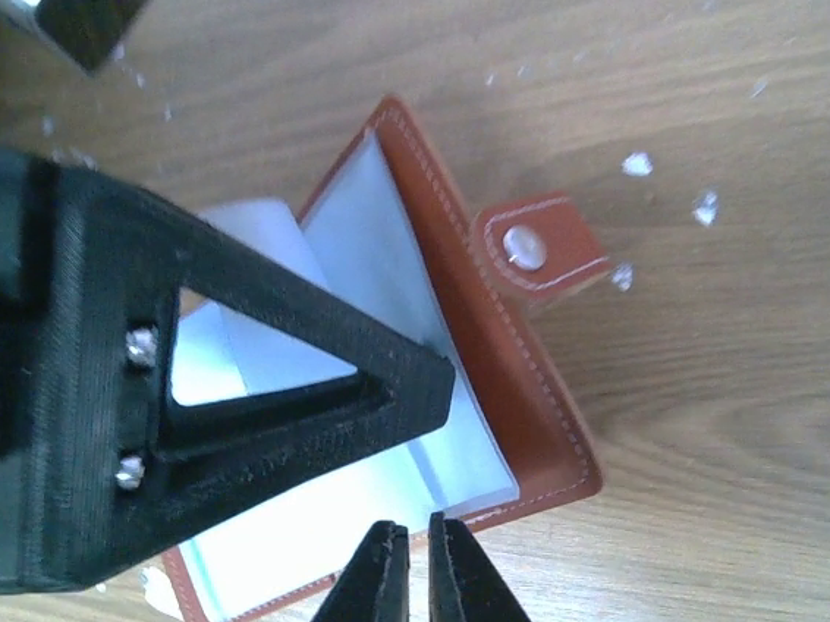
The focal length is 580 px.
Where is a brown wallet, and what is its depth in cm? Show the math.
Pixel: (487, 294)
Endpoints: (384, 101), (590, 494)
Size in the image = √((590 - 384)² + (494 - 101)²) = 444 px
Physical size ≈ 10.1 cm
Distance = focal length × physical size / size in the image = 580 × 10.1 / 444 = 13.2 cm
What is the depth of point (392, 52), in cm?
18.5
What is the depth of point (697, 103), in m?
0.152
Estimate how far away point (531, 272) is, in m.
0.122
